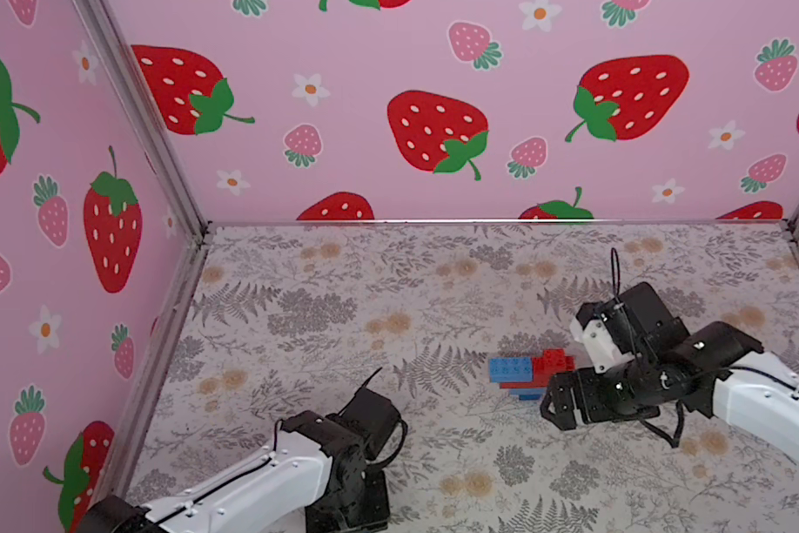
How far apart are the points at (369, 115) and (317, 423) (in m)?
0.617
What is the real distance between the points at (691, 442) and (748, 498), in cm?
10.4
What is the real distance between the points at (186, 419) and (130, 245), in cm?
30.8
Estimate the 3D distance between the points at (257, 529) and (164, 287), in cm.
77.4
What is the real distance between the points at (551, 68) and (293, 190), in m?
0.527
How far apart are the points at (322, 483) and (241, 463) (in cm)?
8.7
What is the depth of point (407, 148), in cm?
114.3
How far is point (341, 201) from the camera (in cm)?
123.0
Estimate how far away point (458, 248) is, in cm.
120.5
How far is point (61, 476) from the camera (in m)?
0.870
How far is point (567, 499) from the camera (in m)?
0.896
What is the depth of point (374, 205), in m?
1.241
